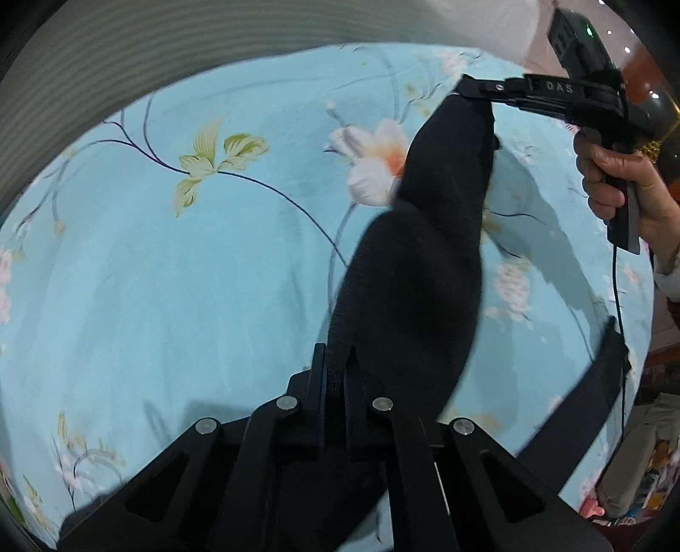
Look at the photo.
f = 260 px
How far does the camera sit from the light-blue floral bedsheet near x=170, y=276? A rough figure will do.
Approximately 149 millimetres.
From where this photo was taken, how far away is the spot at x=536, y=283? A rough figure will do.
Approximately 193 millimetres.
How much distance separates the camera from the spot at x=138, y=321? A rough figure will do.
Approximately 139 millimetres.
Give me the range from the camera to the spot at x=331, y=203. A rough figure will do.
Approximately 185 millimetres.
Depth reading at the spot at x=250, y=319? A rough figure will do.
Approximately 156 millimetres.
